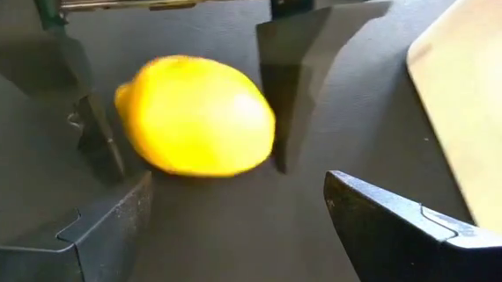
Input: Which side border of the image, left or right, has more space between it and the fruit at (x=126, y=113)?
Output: right
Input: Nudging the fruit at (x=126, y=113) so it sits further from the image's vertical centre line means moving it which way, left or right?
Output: left
